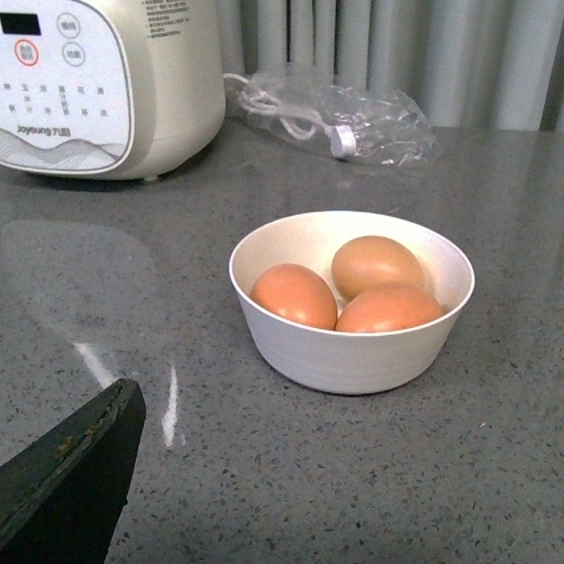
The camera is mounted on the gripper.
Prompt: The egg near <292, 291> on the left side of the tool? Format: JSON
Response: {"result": true}

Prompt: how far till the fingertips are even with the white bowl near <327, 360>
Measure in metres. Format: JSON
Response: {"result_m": 0.103}

